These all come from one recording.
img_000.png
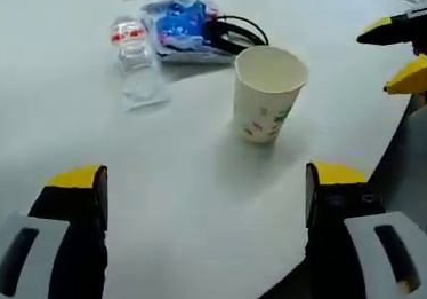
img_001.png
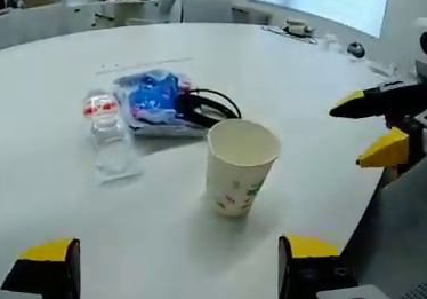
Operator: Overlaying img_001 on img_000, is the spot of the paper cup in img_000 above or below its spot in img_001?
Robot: Above.
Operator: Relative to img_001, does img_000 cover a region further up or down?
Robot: Down.
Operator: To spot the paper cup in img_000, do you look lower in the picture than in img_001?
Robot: No.
